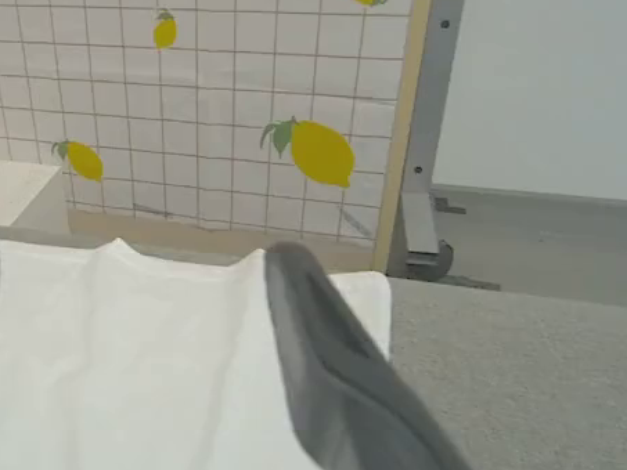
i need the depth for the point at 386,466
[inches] around 3 inches
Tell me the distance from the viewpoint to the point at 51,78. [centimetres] around 89 centimetres
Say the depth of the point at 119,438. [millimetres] around 297 millimetres
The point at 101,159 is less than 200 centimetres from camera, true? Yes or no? yes
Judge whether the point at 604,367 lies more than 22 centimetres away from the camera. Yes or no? yes
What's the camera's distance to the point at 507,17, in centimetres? around 98 centimetres
